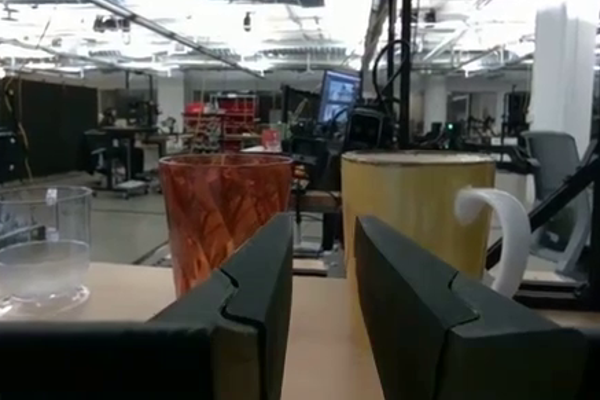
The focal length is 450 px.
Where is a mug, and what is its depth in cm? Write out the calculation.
Pixel: (426, 190)
Edges: (344, 215), (529, 227)
Apparent size = √((529 − 344)² + (227 − 215)²) = 185 px
Real size ≈ 10.3 cm
Depth = focal length × real size ÷ apparent size = 450 × 10.3 ÷ 185 = 25.1 cm
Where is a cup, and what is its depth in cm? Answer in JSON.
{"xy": [37, 216], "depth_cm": 31.5}
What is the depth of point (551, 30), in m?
3.696
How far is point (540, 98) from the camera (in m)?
3.701
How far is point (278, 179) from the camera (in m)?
0.280
